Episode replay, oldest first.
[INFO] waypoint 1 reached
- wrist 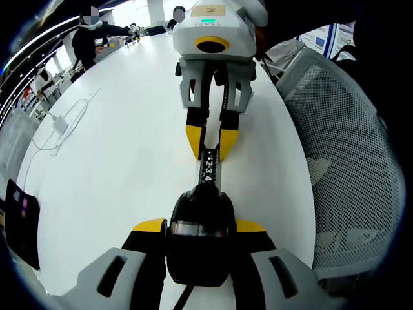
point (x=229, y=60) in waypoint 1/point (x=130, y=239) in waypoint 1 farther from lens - Point (x=229, y=60) in waypoint 1.
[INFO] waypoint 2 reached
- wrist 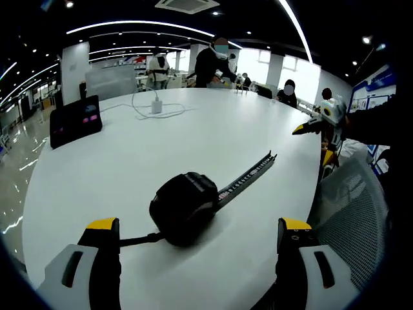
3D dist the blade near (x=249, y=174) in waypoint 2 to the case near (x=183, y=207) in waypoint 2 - 0.187 m.
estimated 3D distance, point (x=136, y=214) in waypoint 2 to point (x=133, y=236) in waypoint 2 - 0.038 m.
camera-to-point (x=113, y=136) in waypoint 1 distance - 0.226 m.
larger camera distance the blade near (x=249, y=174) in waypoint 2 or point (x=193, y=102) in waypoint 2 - Point (x=193, y=102) in waypoint 2.
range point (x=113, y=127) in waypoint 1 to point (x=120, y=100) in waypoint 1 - 0.106 m.
